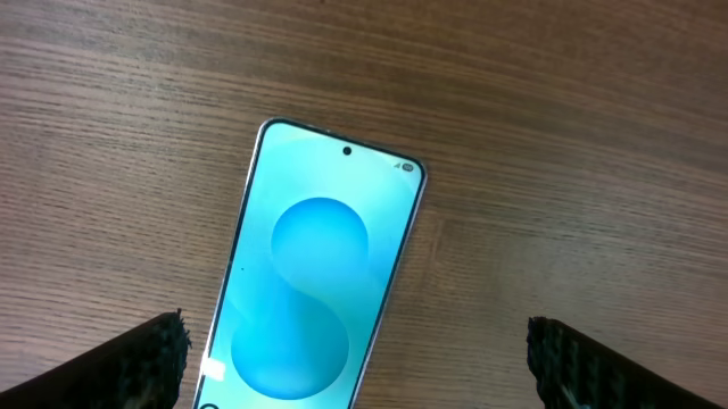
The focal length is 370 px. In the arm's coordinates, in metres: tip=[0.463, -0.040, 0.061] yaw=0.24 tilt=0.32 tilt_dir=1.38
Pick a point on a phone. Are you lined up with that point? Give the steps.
Phone: pixel (332, 194)
Where the gripper would land: (341, 258)
Offset right in the picture ≈ -0.004 m
Offset up in the picture ≈ 0.028 m
Picture right, in the arm's axes = (cos(yaw), sin(yaw)) = (cos(0.24), sin(0.24)) = (0.971, 0.238)
Picture up, in the arm's axes = (-sin(yaw), cos(yaw)) = (-0.238, 0.971)
Move = offset right × picture right + offset up × picture up = -0.004 × (0.971, 0.238) + 0.028 × (-0.238, 0.971) = (-0.011, 0.026) m
New position = tip + move = (0.463, -0.040) + (-0.011, 0.026) = (0.452, -0.014) m
Length of the move = √((-0.011)² + 0.026²) = 0.028 m
Lined up (within 0.02 m)? 0.028 ≥ 0.02, so no
